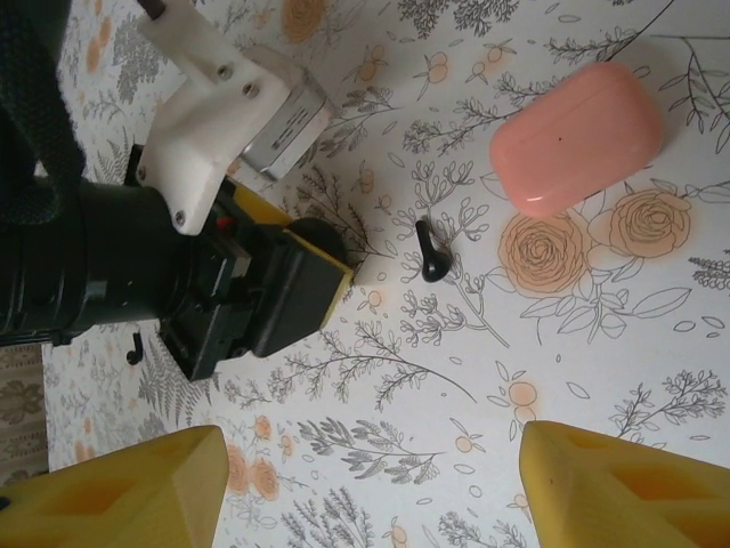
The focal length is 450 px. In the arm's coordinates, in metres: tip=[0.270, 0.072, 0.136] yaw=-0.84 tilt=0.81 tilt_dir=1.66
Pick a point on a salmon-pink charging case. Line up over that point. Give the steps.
Salmon-pink charging case: pixel (575, 137)
Where the gripper would land: (560, 356)
Offset right in the picture ≈ 0.013 m
Offset up in the picture ≈ 0.086 m
Picture right, in the arm's axes = (cos(yaw), sin(yaw)) = (cos(-0.84), sin(-0.84)) = (0.667, -0.745)
Picture up, in the arm's axes = (-sin(yaw), cos(yaw)) = (0.745, 0.667)
Move = offset right × picture right + offset up × picture up = 0.013 × (0.667, -0.745) + 0.086 × (0.745, 0.667) = (0.073, 0.048) m
Target = tip + move = (0.270, 0.072) + (0.073, 0.048) = (0.343, 0.120) m
Distance to move = √(0.073² + 0.048²) = 0.087 m
Lined up before moving (within 0.02 m)? 0.087 ≥ 0.02, so no
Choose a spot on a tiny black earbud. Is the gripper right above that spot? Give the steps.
Tiny black earbud: pixel (431, 254)
Where the gripper would land: (560, 356)
Offset right in the picture ≈ -0.056 m
Offset up in the picture ≈ 0.046 m
Picture right, in the arm's axes = (cos(yaw), sin(yaw)) = (cos(-0.84), sin(-0.84)) = (0.667, -0.745)
Picture up, in the arm's axes = (-sin(yaw), cos(yaw)) = (0.745, 0.667)
Move = offset right × picture right + offset up × picture up = -0.056 × (0.667, -0.745) + 0.046 × (0.745, 0.667) = (-0.003, 0.072) m
Target = tip + move = (0.270, 0.072) + (-0.003, 0.072) = (0.267, 0.144) m
Distance to move = √((-0.003)² + 0.072²) = 0.072 m
Lined up (within 0.02 m)? 0.072 ≥ 0.02, so no
